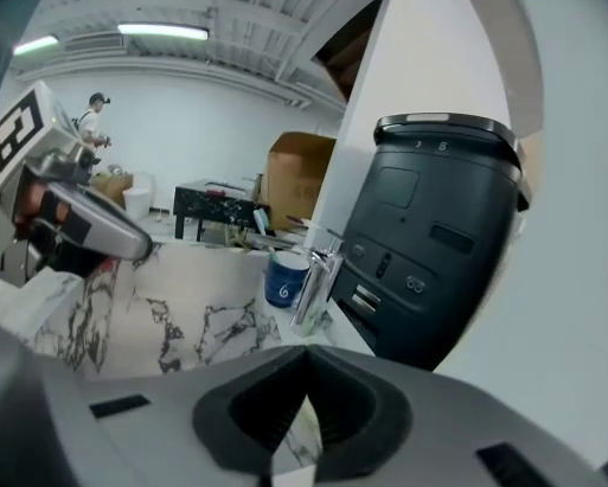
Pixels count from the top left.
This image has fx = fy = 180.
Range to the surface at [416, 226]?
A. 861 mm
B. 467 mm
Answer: B. 467 mm
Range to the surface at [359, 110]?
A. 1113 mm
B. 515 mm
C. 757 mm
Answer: C. 757 mm
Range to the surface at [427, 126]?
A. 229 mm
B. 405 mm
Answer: B. 405 mm
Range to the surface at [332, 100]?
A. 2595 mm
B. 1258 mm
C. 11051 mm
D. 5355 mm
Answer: A. 2595 mm
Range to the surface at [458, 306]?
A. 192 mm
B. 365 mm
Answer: B. 365 mm
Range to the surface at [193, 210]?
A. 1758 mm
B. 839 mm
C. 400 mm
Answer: B. 839 mm
